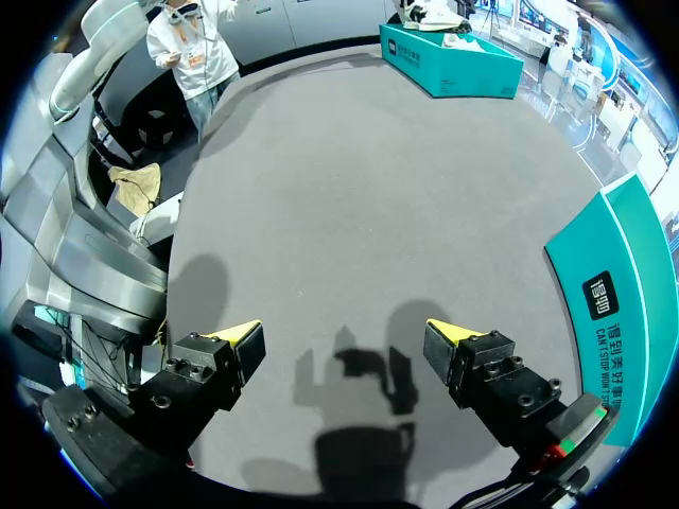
**Question:** As seen in the photo, which lies farther from the camera: the surface at column 194, row 263 or the surface at column 326, row 99?
**Answer:** surface at column 326, row 99

**Question:** What is the Euclidean distance between the surface at column 326, row 99 and the surface at column 157, row 171, in millimeters? Roughly is fine. Number only.
**Answer:** 1535

**Question:** Which is closer to where the photo was taken from, the surface at column 251, row 391 or the surface at column 186, row 162?
**Answer:** surface at column 251, row 391

**Question:** Can you tell how far the surface at column 255, row 239 is from the camera, in millimeters? Roughly is fine. Number only.
**Answer:** 317

**Question:** how far away is the surface at column 255, row 239 from the surface at column 251, row 391
I need it in millimeters. Roughly is fine. Number only.
**Answer:** 216

**Question:** Work out how far the surface at column 340, row 320 is from the camera's viewpoint. I need it in millimeters. Roughly is fine. Number only.
**Answer:** 249

**Question:** 2000 mm: is the surface at column 157, row 171 farther than that from the camera?
**Answer:** no

**Question:** Calculate the distance from the surface at column 340, row 320 to the surface at column 194, row 263. I need it in millimeters. Roughly is fine. Number only.
**Answer:** 261

